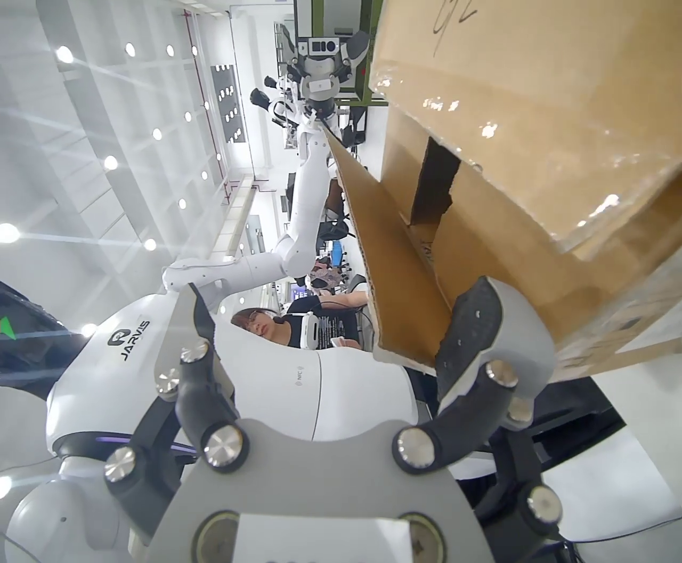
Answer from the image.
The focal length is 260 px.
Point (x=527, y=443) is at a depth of 2.7 inches.
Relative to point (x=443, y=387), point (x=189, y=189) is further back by 211.1 inches.
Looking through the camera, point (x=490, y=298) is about 3.3 inches away.
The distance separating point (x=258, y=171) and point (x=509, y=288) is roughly 291.0 inches.
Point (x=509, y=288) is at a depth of 3.4 inches.
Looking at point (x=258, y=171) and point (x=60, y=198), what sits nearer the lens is point (x=60, y=198).
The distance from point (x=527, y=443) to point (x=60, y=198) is 192.2 inches.
